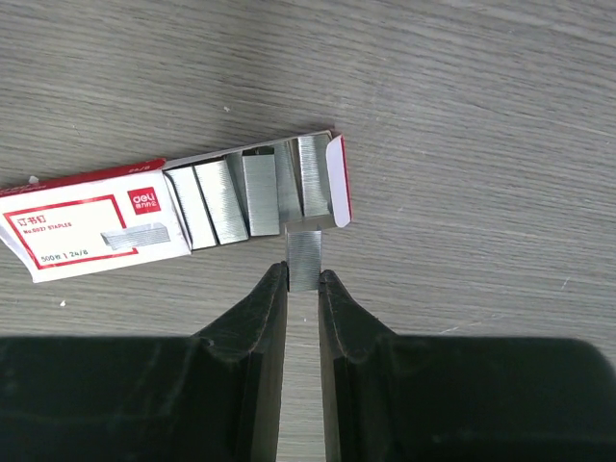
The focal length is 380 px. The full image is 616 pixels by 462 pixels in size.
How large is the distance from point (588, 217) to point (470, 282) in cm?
6.4

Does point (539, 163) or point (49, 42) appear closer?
point (49, 42)

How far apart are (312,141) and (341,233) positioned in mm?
46

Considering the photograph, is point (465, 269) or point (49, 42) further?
point (465, 269)

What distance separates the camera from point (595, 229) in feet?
0.612

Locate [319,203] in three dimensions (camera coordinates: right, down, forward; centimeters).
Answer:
(0.4, -1.1, 15.8)

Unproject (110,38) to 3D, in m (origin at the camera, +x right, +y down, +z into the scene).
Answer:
(-0.067, -0.065, 0.125)

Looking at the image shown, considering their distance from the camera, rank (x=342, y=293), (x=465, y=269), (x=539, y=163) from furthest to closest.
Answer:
1. (x=465, y=269)
2. (x=539, y=163)
3. (x=342, y=293)

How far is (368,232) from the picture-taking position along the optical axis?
0.174m

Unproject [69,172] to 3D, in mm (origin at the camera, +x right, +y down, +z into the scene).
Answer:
(-94, -23, 146)

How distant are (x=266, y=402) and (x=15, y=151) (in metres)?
0.138

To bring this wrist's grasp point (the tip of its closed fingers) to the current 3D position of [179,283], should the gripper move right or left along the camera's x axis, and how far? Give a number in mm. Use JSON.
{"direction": "left", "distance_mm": 59}

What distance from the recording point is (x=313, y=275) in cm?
14.4

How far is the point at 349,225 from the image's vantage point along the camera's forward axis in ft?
0.561

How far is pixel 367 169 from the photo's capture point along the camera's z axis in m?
0.158

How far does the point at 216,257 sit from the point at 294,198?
48 millimetres

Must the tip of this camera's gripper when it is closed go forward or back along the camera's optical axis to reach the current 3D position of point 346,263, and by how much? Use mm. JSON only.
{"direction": "forward", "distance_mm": 32}

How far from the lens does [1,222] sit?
14.2 cm

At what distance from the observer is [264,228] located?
0.157m

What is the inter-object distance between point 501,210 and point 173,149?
14.7 cm

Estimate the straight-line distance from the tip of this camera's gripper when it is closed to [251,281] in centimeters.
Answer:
4.2

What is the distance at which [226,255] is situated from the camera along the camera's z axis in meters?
0.173

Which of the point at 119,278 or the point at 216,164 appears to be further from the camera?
the point at 119,278

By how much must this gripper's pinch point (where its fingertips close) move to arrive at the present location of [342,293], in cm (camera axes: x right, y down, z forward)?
(1.3, 0.1, -3.4)

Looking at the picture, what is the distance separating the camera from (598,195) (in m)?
0.177

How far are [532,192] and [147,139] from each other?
6.60 inches

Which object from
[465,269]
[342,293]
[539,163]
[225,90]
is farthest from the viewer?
[465,269]
